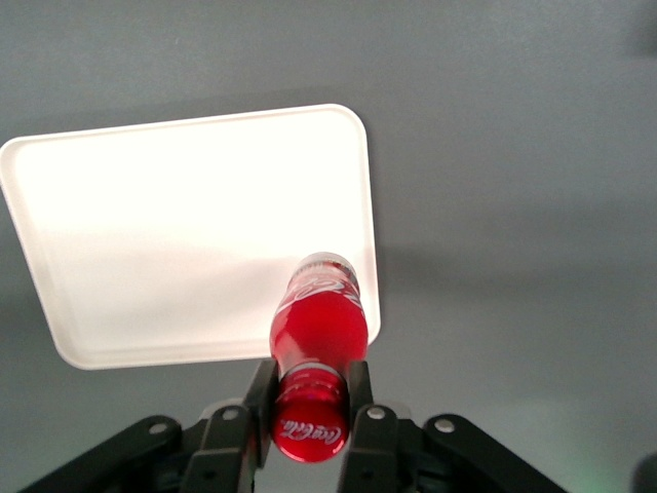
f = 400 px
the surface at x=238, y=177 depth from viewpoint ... 41 cm
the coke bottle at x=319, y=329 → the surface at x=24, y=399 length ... 52 cm
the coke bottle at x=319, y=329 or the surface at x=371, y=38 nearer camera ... the coke bottle at x=319, y=329
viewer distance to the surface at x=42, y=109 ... 40 cm
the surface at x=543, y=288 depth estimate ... 44 cm
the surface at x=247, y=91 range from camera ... 39 cm
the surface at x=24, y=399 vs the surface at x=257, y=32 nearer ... the surface at x=257, y=32
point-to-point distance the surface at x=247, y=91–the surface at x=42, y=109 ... 21 cm
